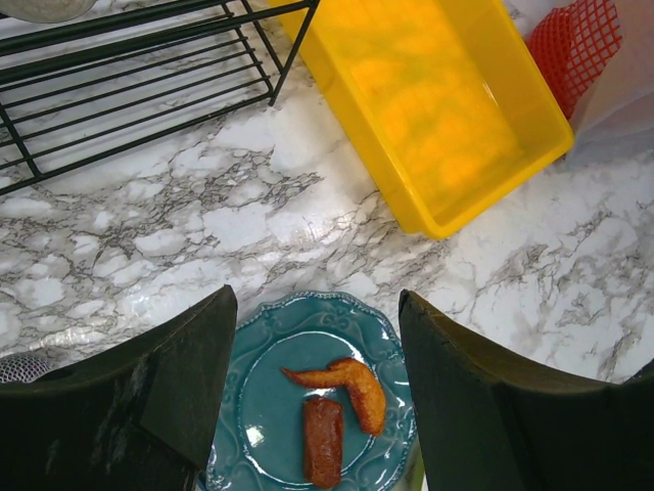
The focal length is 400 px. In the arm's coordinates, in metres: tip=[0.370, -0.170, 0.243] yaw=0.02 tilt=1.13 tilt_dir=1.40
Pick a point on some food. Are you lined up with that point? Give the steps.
Food: at (323, 413)
Going straight down, the gripper lands at: (229, 323)
Offset right in the image ≈ 0.080 m
Offset up in the image ≈ -0.078 m
Image right, in the arm's axes = (cos(yaw), sin(yaw)) = (cos(0.02), sin(0.02)) = (1.000, 0.020)
Image up, in the arm's axes = (-sin(yaw), cos(yaw)) = (-0.020, 1.000)
Move = offset right × image right + offset up × image up = 0.080 × (1.000, 0.020) + (-0.078) × (-0.020, 1.000) = (0.082, -0.076) m
Goal = tip + move = (0.370, -0.170) + (0.082, -0.076) = (0.452, -0.246) m
Length of the move = √(0.082² + (-0.076)²) = 0.112 m
Lined up (within 0.02 m)? 0.112 ≥ 0.02, so no
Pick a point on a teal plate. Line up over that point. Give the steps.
Teal plate: at (310, 329)
Going straight down, the gripper lands at: (229, 323)
Offset right in the image ≈ 0.072 m
Offset up in the image ≈ -0.005 m
Image right, in the arm's axes = (cos(yaw), sin(yaw)) = (cos(0.02), sin(0.02)) = (1.000, 0.020)
Image up, in the arm's axes = (-sin(yaw), cos(yaw)) = (-0.020, 1.000)
Move = offset right × image right + offset up × image up = 0.072 × (1.000, 0.020) + (-0.005) × (-0.020, 1.000) = (0.072, -0.004) m
Goal = tip + move = (0.370, -0.170) + (0.072, -0.004) = (0.442, -0.174) m
Length of the move = √(0.072² + (-0.004)²) = 0.072 m
Lined up already (within 0.02 m)? 0.072 ≥ 0.02, so no
